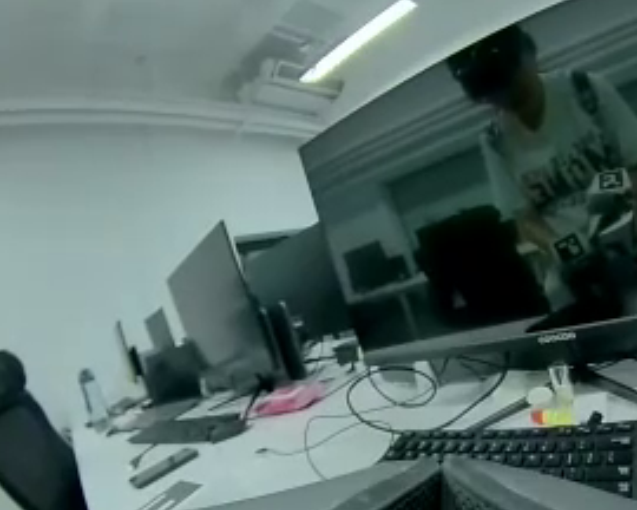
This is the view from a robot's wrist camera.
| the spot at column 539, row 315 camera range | 34.0 cm |
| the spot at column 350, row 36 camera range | 260.0 cm |
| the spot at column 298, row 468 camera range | 49.1 cm |
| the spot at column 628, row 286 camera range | 26.5 cm |
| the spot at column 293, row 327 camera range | 105.1 cm |
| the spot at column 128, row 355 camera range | 183.4 cm |
